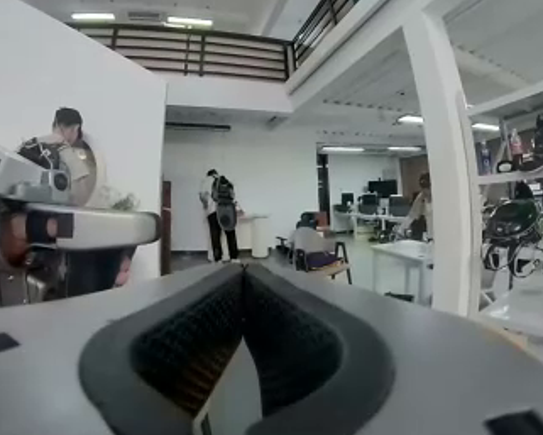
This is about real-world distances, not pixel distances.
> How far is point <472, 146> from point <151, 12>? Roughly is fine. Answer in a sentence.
That's roughly 7.1 metres.
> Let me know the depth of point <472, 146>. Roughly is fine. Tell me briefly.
Close to 1.4 metres.
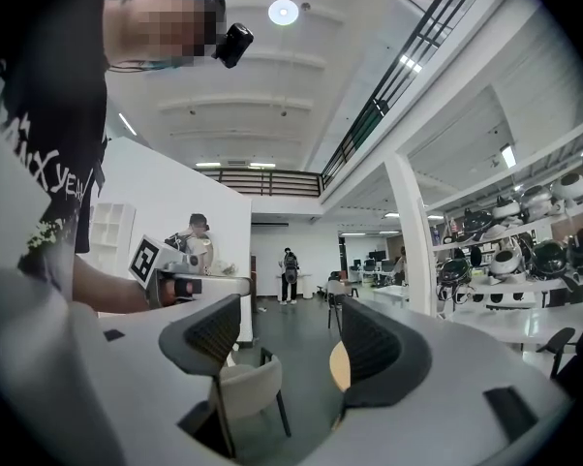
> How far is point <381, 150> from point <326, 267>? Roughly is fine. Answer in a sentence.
That's roughly 3.8 metres.
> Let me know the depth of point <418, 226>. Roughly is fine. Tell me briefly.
Close to 1.3 metres.
